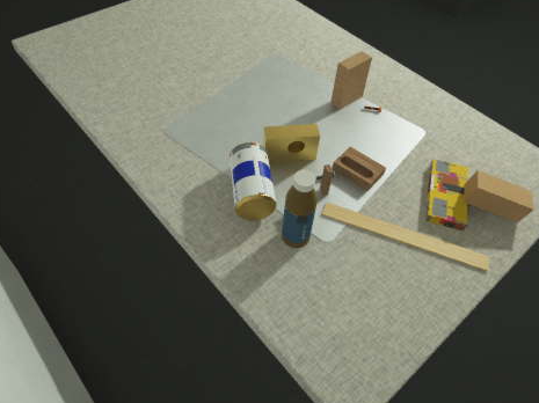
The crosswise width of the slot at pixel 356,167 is 2.1 centimetres.
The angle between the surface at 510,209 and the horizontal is 90 deg.
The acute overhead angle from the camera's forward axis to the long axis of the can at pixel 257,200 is 11 deg.
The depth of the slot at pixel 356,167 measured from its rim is 1.1 centimetres.
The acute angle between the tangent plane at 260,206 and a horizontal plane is 90 deg.
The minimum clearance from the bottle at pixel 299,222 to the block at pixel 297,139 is 13.8 centimetres.
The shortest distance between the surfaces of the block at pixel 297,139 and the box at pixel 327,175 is 6.7 centimetres.
